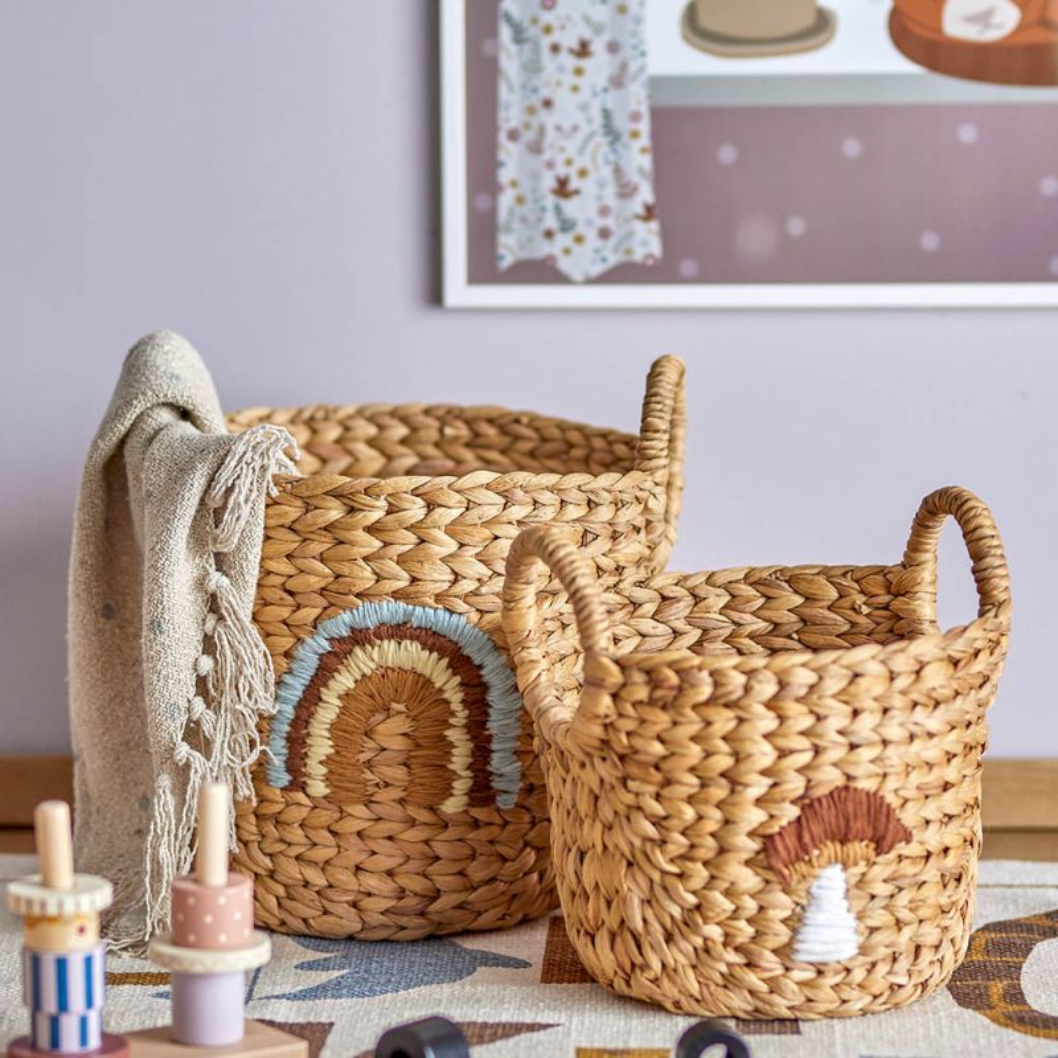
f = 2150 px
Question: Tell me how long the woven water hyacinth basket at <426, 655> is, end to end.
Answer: 0.37 m

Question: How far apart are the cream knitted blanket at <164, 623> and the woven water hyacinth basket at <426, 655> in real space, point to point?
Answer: 0.17 m

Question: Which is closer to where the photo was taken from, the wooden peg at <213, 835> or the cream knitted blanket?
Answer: The wooden peg

